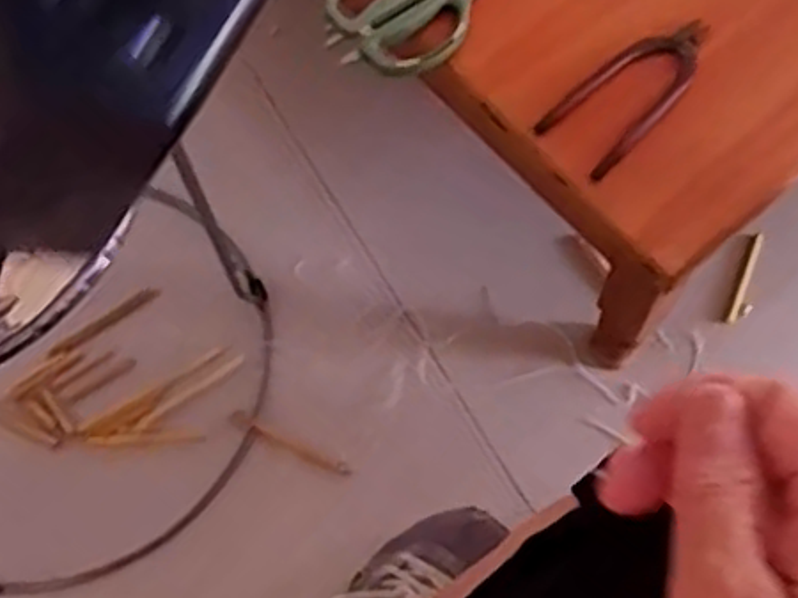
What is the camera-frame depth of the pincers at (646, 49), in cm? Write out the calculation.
Opposite edges: (534, 134), (708, 30)
Actual span parallel to the image plane ~ 13.7 cm
Span in the image = sqrt((708 - 534)**2 + (134 - 30)**2) = 203 px
Focal length ~ 1030 px
Distance = focal length * actual span / span in the image = 1030 * 13.7 / 203 = 69.5 cm
